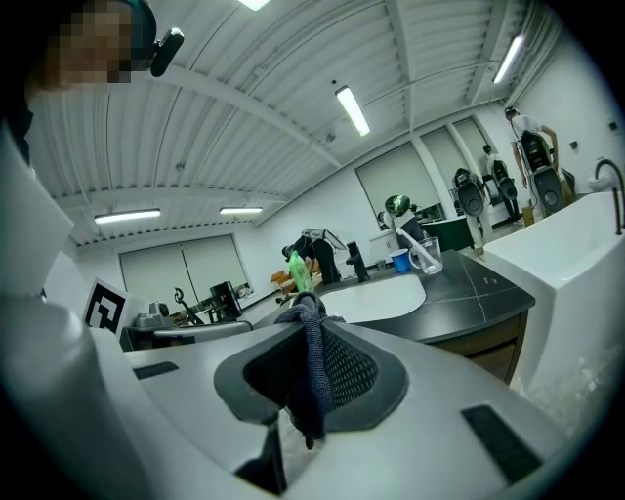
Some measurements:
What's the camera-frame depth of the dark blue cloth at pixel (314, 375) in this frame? The camera is 8.9 centimeters from the dark blue cloth at pixel (314, 375).
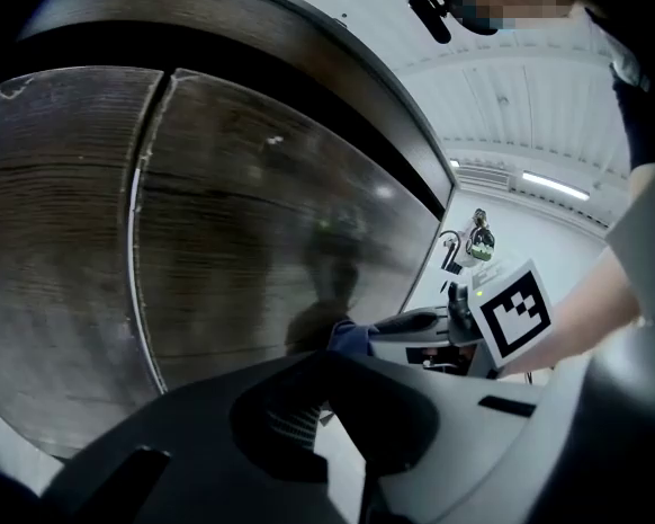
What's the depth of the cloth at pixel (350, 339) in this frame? The camera is 18.2 centimeters from the cloth at pixel (350, 339).
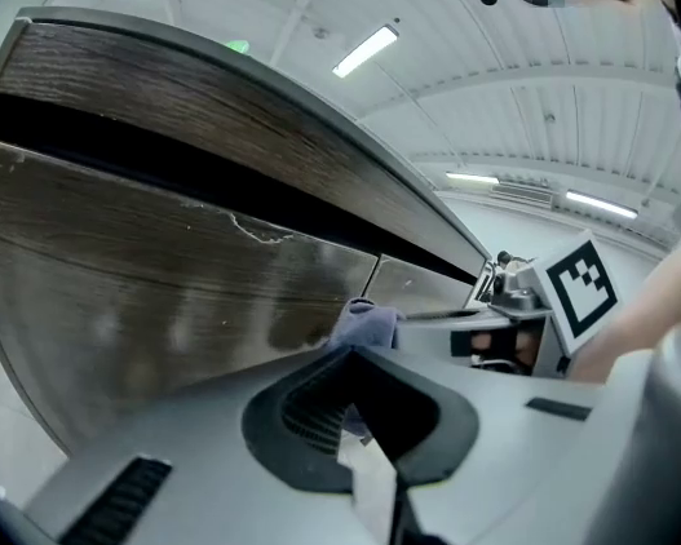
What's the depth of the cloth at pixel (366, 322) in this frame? The camera is 15.8 centimeters from the cloth at pixel (366, 322).
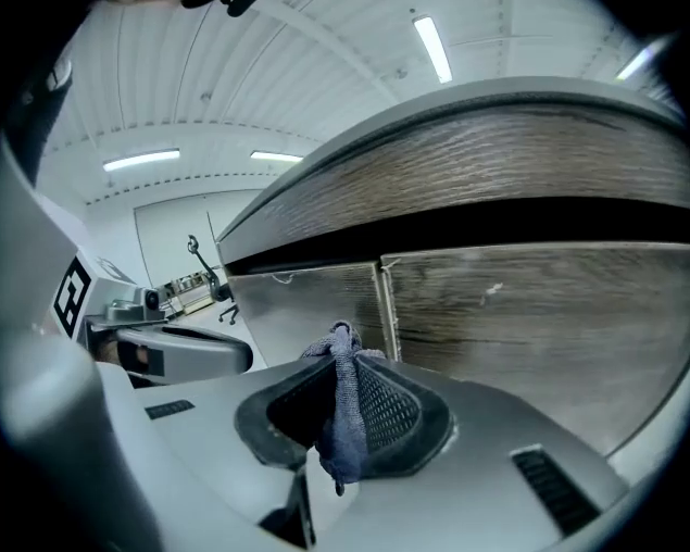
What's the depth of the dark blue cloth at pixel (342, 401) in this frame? The camera is 9.4 centimeters from the dark blue cloth at pixel (342, 401).
